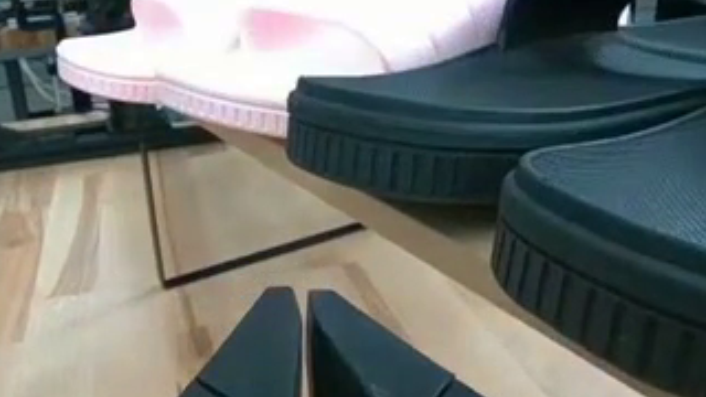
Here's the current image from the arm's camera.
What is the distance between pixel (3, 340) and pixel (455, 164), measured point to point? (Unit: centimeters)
34.5

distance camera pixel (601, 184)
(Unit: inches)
5.6

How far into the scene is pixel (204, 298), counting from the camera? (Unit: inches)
17.9

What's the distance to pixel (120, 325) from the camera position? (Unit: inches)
16.7

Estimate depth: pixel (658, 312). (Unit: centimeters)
12.5

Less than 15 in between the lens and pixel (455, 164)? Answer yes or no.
yes

